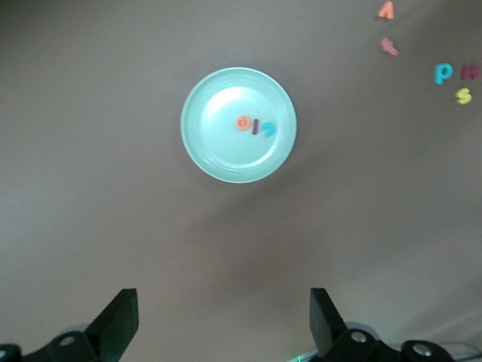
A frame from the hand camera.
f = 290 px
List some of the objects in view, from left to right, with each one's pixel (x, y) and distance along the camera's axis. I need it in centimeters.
light turquoise plate: [239, 125]; 51.8 cm
orange letter: [243, 123]; 51.7 cm
blue letter: [443, 72]; 50.0 cm

